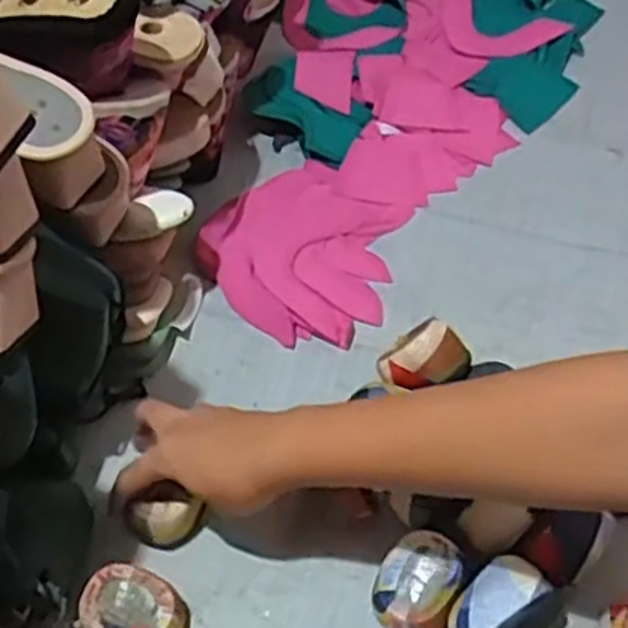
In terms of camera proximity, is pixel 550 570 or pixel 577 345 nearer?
pixel 550 570

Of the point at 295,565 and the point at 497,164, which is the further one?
the point at 497,164

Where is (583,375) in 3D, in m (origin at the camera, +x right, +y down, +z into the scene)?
(0.120, 0.027, 0.401)

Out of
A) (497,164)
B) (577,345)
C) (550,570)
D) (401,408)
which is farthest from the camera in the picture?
(497,164)

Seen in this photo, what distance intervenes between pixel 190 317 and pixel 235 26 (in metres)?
0.282

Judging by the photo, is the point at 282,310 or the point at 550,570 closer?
the point at 550,570

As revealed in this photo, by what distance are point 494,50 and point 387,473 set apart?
0.510 m

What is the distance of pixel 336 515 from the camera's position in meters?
0.569

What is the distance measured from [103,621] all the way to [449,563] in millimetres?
207

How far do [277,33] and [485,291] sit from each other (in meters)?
0.363

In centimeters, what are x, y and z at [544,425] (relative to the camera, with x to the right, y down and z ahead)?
(10.2, 4.9, 39.8)

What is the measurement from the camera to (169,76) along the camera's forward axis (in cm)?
59.8

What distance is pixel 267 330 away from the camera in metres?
0.671

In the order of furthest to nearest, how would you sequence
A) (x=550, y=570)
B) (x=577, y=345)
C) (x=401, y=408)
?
1. (x=577, y=345)
2. (x=550, y=570)
3. (x=401, y=408)

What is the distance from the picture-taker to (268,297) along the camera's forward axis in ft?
2.199

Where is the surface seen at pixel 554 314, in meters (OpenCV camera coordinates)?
(0.181, -0.001, 0.672)

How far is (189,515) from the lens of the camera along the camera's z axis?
56.3 centimetres

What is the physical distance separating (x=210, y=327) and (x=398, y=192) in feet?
0.646

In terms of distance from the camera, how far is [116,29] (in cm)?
52.2

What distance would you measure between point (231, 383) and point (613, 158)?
38.2 cm

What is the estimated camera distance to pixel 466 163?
0.756 meters

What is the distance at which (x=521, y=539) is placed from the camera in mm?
540

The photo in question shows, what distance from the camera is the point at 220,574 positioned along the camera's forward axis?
1.880 feet
